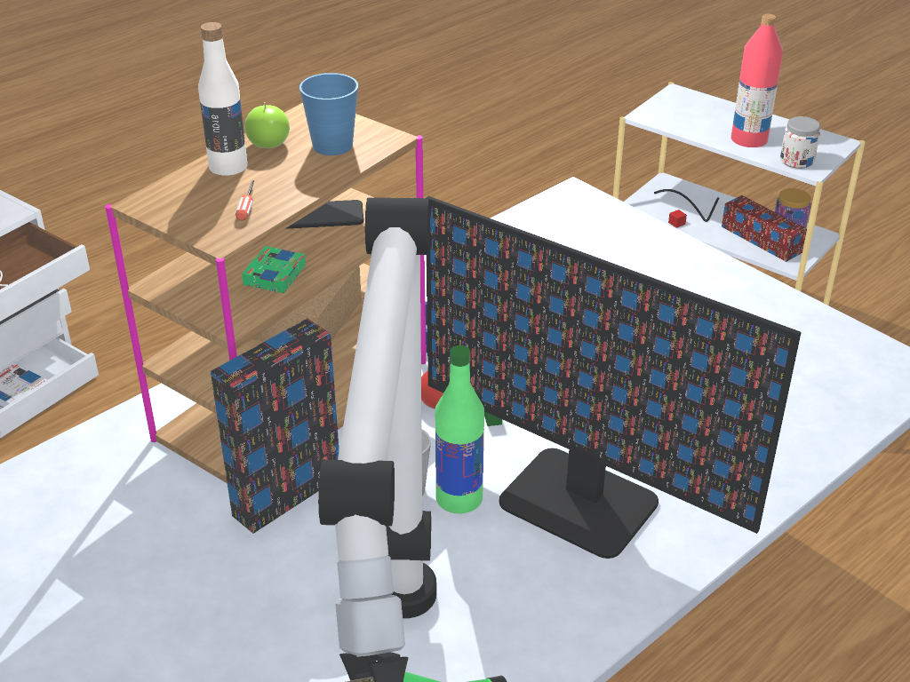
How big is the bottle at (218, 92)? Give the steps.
Real span ≈ 23.6 cm
Endpoints: (210, 22), (228, 174)
Span in pixels = √((228 − 210)² + (174 − 22)²) = 153 px
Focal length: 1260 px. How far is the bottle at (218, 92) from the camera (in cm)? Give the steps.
Depth = focal length × real span ÷ span in pixels = 1260 × 23.6 ÷ 153 = 194.4 cm
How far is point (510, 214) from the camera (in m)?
2.742
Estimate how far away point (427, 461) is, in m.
2.006
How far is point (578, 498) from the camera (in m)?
2.036
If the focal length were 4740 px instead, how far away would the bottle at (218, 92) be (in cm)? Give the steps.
Depth = focal length × real span ÷ span in pixels = 4740 × 23.6 ÷ 153 = 731.1 cm
